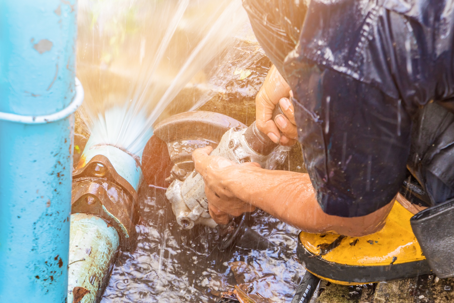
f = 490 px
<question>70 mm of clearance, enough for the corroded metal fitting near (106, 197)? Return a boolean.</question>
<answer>False</answer>
